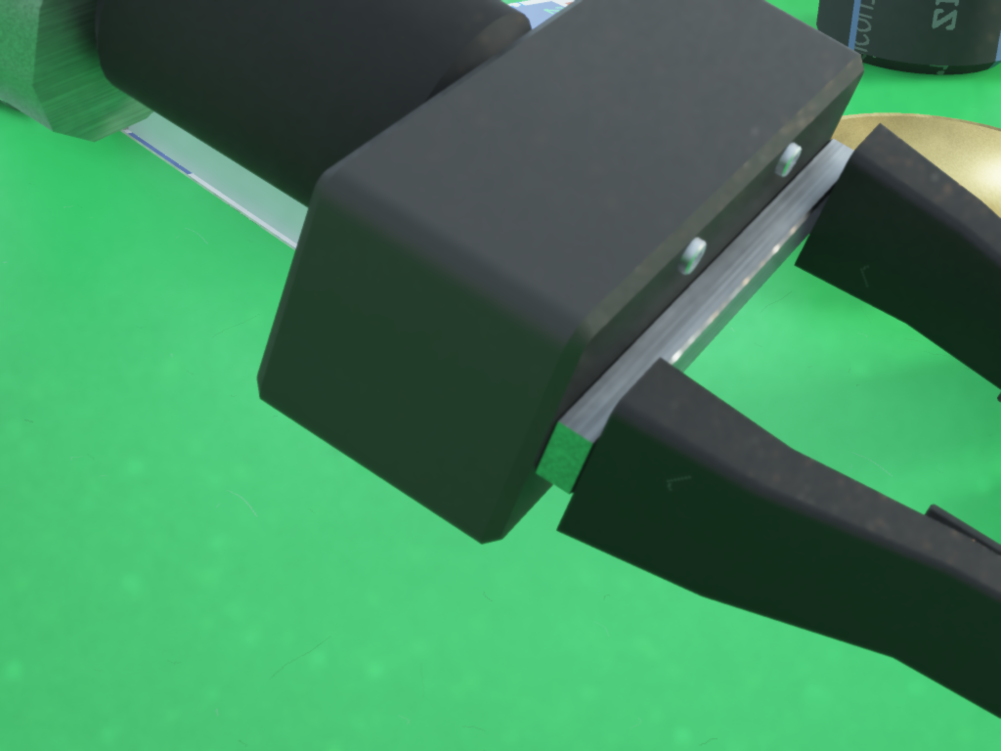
Prompt: Tell me if the spot at (668, 522) is beyond 40 cm from the camera.
Response: No.

Prompt: need distance the spot at (408, 442) to the spot at (181, 100)
(Unit: cm) A rough figure will do.
Response: 7 cm.

Prompt: What's the camera depth reading for the spot at (746, 578), in cm? A rough figure will do.
Response: 24 cm.

Prompt: Estimate the distance between the camera and the spot at (263, 140). (Unit: cm) A rough figure will do.
Response: 28 cm.

Prompt: Find the distance between the spot at (812, 488) and the camera. (Unit: cm) A rough figure will do.
Response: 24 cm.

Prompt: How far does the spot at (181, 100) lie from the point of view of this shot, in cm? A rough figure will do.
Response: 28 cm.

Prompt: Distance between the spot at (263, 140) and the spot at (812, 488) please
(Unit: cm) A rough figure will do.
Response: 10 cm.

Prompt: Does the spot at (648, 365) fall at a range of less than 58 cm from the camera?
Response: Yes.

